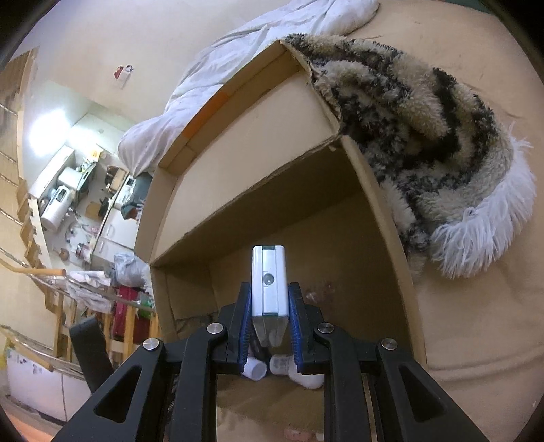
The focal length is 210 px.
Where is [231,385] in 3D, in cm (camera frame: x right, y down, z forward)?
(-4.8, 18.6, 20.9)

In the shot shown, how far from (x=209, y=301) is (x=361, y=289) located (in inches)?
8.90

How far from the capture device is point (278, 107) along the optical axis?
166 millimetres

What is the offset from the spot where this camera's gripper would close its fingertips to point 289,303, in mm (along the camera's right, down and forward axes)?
(8, -3, -29)

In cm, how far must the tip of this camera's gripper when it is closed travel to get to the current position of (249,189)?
7.0

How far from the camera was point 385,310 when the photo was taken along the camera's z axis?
0.536 ft

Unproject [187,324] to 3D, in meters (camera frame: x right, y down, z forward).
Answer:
(-0.117, 0.127, 0.262)

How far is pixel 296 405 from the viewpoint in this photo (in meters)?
0.137

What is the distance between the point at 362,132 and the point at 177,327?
0.324 m

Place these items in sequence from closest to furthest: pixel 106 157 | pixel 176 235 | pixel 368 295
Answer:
pixel 368 295
pixel 176 235
pixel 106 157

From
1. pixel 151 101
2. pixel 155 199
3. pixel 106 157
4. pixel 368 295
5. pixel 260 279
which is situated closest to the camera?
pixel 260 279

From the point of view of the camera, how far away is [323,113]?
4.56 inches

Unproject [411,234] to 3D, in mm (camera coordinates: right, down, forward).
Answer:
(122, -1, 152)

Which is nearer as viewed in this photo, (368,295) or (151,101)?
(368,295)

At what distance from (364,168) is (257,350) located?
0.236 meters

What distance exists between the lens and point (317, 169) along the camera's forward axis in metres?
0.128

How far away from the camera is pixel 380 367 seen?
0.183 feet

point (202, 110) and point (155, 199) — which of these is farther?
point (155, 199)

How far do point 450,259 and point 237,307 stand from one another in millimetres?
158

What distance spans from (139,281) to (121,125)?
260.1 cm

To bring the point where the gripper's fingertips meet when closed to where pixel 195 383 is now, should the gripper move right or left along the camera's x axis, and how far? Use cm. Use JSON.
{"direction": "left", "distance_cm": 2.4}

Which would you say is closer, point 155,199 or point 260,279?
point 260,279

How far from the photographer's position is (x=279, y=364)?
8.01 inches

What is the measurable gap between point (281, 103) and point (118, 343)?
1954 mm

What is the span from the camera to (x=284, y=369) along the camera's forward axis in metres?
0.197

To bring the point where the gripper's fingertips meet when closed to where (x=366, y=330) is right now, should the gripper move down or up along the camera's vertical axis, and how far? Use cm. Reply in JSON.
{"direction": "down", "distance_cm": 5.4}

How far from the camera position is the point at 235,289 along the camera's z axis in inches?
11.36
